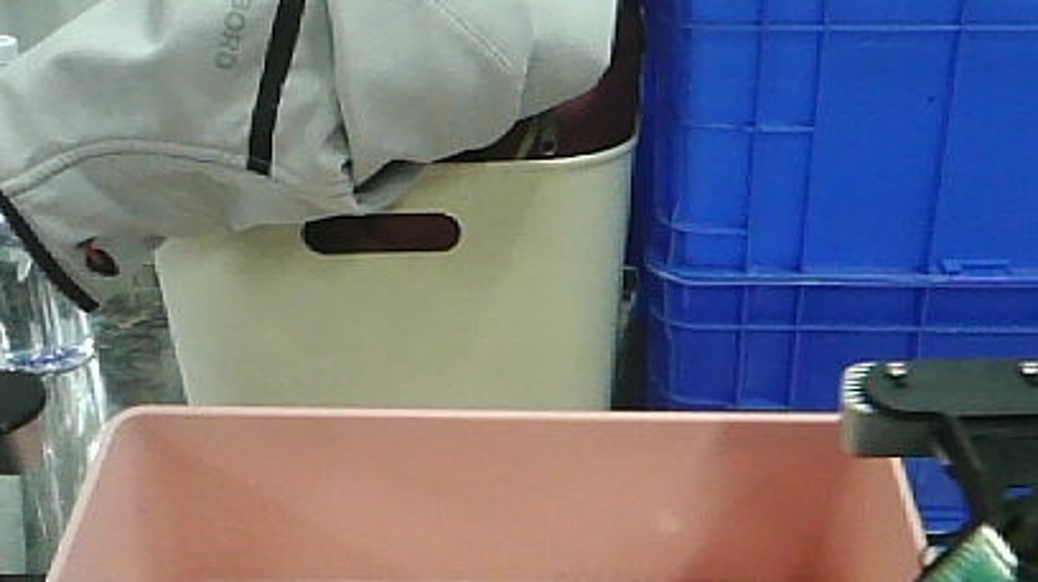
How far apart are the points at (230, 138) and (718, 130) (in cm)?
23.8
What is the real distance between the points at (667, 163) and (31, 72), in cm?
30.3
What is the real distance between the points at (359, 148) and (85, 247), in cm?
12.7
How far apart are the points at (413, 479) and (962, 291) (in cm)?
30.3
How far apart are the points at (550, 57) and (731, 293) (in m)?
0.18
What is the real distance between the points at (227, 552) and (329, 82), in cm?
21.5
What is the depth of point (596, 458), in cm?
53.4
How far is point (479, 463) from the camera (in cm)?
53.3
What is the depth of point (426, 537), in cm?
55.6
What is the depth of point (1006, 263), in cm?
64.3
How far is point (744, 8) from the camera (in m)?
0.59
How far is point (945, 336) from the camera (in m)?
0.66
